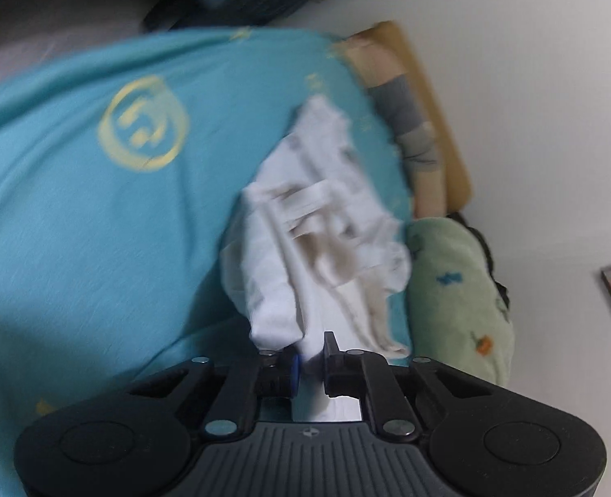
In this image, the depth of the spot at pixel [294, 67] is roughly 401 millimetres.
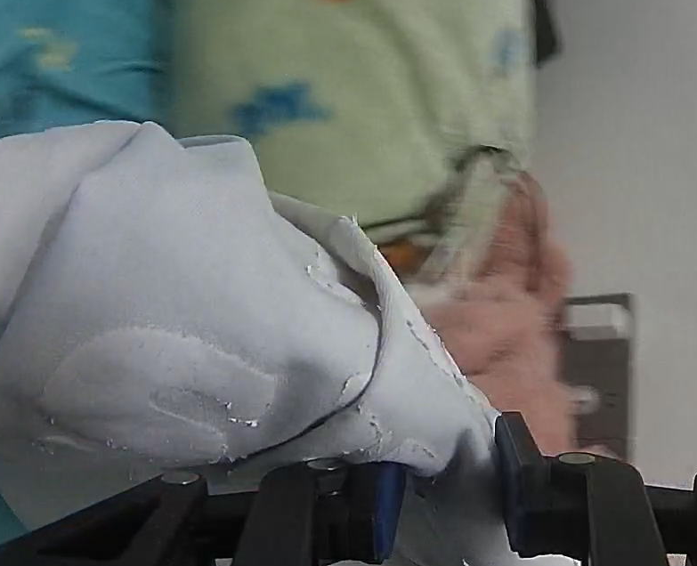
In this image, the depth of the spot at pixel [322, 45] is roughly 421 millimetres.
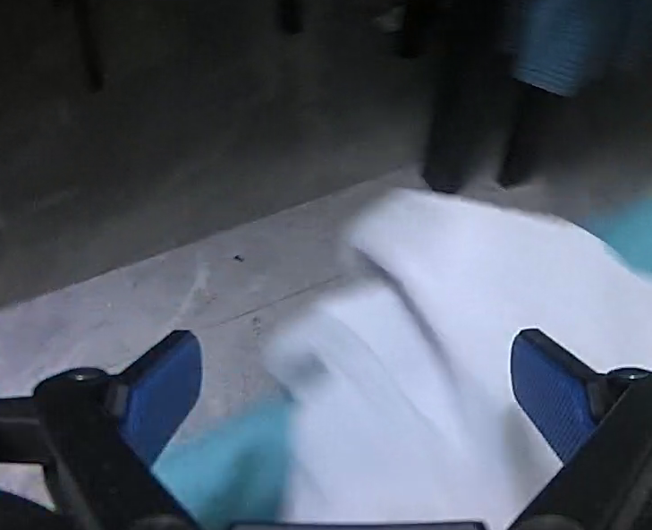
In this image, the depth of the spot at pixel [275, 47] is roughly 1035 millimetres.
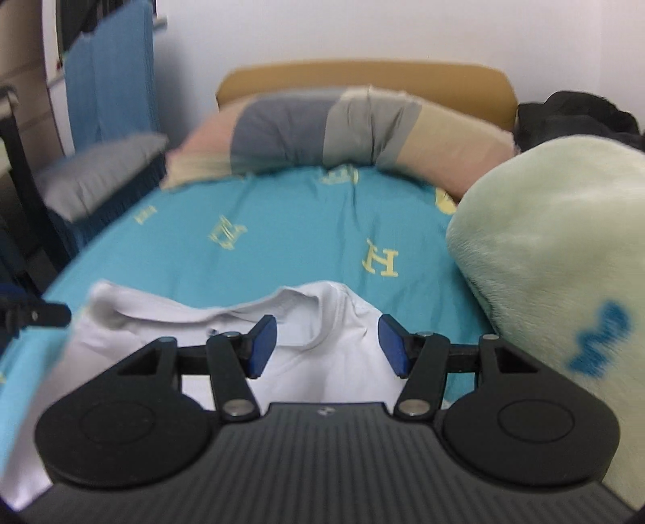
In this image, the depth of the spot at pixel [152, 124] is roughly 746 millimetres.
